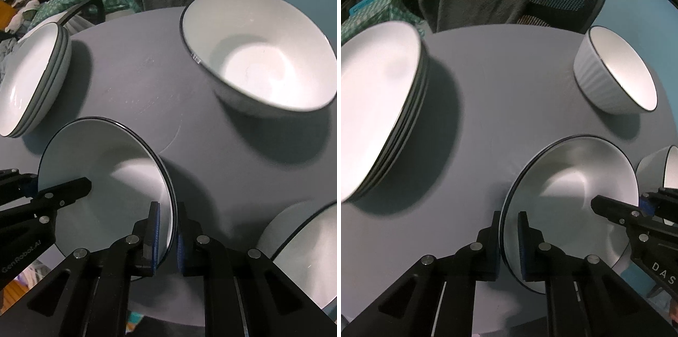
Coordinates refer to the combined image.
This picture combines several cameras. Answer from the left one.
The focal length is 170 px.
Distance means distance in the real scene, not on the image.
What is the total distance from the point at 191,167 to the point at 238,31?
0.497ft

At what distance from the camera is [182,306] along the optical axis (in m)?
0.18

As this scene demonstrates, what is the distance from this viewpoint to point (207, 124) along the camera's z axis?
151mm

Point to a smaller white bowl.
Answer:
(321, 248)

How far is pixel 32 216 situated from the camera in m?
0.09

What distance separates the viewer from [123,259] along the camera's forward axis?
6.2 centimetres

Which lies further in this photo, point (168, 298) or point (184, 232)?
point (168, 298)

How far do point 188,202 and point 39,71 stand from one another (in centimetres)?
33.2

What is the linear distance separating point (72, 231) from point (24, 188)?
65 millimetres

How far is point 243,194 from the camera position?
0.496 feet

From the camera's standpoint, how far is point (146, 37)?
150 millimetres

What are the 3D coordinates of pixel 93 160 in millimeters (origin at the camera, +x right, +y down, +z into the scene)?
(-72, -8, 149)

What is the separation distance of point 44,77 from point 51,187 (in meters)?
0.12

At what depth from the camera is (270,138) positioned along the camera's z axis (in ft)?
0.47

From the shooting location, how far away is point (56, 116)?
0.18 metres

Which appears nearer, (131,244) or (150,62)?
(131,244)

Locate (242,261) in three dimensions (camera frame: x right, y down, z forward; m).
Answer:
(0.035, 0.044, 0.064)

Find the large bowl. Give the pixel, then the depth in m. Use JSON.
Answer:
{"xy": [262, 49], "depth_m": 0.123}
